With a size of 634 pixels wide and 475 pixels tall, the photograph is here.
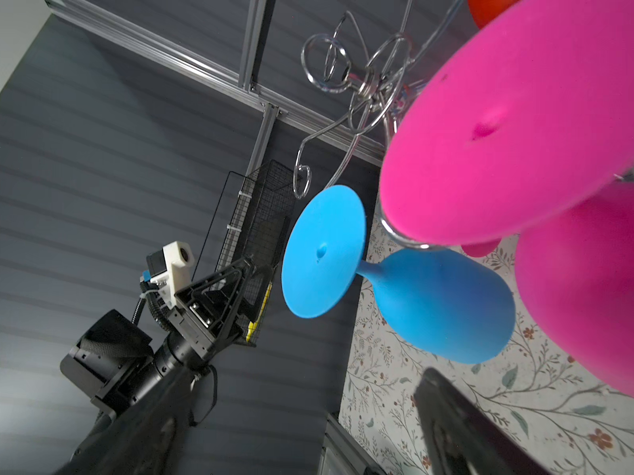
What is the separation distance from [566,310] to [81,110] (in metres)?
0.888

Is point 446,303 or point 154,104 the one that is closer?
point 446,303

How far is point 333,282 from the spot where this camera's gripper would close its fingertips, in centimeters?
5.5

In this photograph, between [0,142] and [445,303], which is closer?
[445,303]

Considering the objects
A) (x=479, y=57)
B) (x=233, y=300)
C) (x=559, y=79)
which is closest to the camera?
(x=559, y=79)

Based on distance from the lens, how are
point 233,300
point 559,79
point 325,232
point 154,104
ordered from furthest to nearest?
1. point 154,104
2. point 233,300
3. point 325,232
4. point 559,79

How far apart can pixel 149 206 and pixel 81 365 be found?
43.9cm

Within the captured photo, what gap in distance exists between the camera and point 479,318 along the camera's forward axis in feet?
0.631

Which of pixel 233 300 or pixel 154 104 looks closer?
pixel 233 300

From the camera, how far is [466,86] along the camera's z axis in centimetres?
8.8

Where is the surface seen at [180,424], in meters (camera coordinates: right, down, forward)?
(-0.046, 0.059, 0.088)

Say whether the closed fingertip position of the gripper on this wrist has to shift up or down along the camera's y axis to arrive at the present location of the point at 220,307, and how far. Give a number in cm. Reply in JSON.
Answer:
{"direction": "down", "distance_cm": 2.1}

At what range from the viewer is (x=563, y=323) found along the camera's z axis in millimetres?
119

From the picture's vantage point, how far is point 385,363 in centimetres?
57.2

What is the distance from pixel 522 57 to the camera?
7.3 cm

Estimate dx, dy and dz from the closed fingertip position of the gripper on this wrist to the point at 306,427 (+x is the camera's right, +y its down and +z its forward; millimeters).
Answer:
(-27, 408, 598)

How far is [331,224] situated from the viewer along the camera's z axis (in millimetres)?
163

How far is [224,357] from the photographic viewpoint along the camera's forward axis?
64.3 cm

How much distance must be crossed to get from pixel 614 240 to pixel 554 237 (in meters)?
0.015

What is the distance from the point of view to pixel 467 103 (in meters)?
0.086

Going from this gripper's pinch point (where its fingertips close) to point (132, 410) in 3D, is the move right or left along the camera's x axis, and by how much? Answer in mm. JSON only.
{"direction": "left", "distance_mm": 47}

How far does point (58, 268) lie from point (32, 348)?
15.3cm

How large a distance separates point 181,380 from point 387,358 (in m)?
0.553

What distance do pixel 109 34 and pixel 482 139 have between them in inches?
36.40

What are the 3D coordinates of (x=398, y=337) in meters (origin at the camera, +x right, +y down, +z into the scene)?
(0.167, 0.192, 0.560)

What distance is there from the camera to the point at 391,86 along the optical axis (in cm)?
15.9

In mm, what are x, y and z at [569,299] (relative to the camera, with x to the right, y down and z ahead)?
(99, 23, 110)
